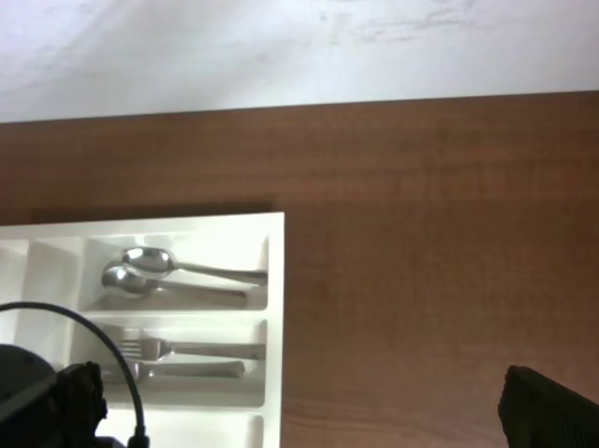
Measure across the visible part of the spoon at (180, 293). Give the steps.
True size ≈ 18.4 cm
Endpoints: (101, 274), (239, 307)
Size in pixels = √((239 − 101)² + (307 − 274)²) = 142 px
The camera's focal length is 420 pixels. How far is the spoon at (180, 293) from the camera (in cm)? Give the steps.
Distance from the camera = focal length × true size / size in pixels = 420 × 18.4 / 142 = 54.4 cm
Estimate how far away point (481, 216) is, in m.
0.510
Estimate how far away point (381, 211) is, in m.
0.534
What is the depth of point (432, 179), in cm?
53.6
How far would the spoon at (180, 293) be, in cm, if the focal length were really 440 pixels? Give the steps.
Distance from the camera = focal length × true size / size in pixels = 440 × 18.4 / 142 = 57.0 cm
